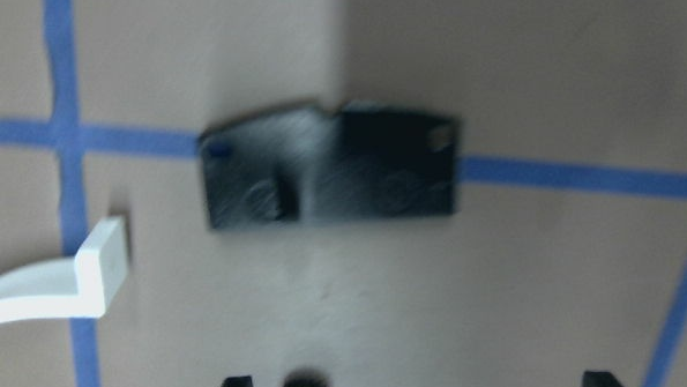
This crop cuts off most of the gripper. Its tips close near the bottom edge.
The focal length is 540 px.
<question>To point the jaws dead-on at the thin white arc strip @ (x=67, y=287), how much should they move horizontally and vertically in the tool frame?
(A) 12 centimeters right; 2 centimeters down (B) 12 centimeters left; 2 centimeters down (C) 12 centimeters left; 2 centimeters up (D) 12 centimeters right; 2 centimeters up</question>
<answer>(C) 12 centimeters left; 2 centimeters up</answer>
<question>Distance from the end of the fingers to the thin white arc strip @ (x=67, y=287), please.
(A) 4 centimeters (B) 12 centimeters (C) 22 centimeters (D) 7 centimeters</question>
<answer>(B) 12 centimeters</answer>
